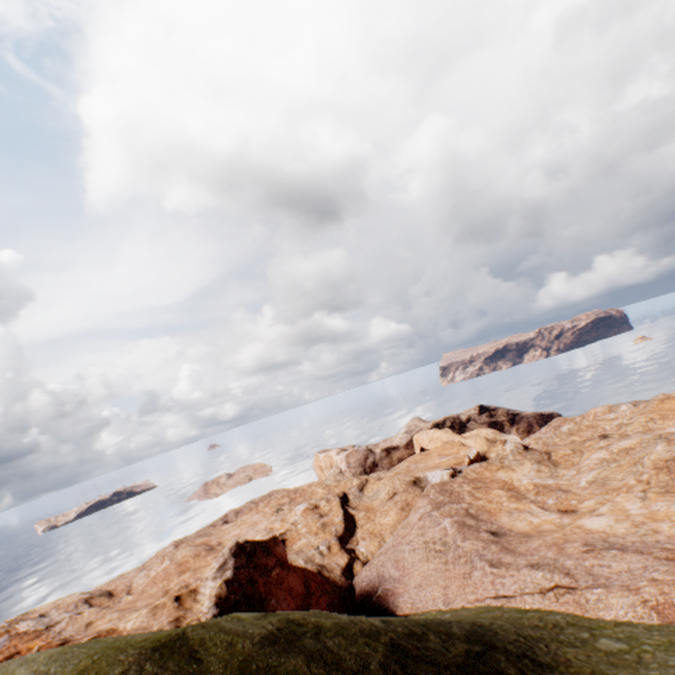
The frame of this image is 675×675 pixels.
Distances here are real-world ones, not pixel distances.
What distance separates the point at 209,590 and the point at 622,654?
59.2 feet

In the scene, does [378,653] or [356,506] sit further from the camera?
[356,506]

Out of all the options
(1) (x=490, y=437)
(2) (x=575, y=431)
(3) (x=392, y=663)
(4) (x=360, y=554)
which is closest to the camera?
(3) (x=392, y=663)

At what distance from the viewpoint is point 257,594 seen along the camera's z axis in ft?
78.1

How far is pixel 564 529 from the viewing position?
29631 millimetres

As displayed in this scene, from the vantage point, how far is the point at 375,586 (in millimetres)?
34387

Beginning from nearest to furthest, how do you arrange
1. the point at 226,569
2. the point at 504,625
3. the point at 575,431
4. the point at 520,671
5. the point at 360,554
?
1. the point at 520,671
2. the point at 504,625
3. the point at 226,569
4. the point at 360,554
5. the point at 575,431

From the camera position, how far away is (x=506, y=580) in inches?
991

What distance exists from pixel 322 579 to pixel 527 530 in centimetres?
1586

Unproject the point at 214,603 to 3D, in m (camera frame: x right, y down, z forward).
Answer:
(-5.83, 12.69, 19.96)

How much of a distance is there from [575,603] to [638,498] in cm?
1181

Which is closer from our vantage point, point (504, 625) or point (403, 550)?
point (504, 625)

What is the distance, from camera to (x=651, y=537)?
24500mm

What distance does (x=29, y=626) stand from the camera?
2458cm

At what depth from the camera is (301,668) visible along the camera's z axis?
999cm

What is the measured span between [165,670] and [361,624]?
665 cm

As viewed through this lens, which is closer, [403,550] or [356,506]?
[403,550]

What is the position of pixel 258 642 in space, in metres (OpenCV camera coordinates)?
(-1.99, 7.78, 10.59)

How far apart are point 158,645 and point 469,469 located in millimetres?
44504

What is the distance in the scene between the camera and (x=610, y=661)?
15.1 metres

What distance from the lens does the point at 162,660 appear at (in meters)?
9.38

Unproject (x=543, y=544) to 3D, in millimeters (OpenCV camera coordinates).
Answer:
(13230, 13548, 27552)

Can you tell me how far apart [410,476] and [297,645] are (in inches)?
1699
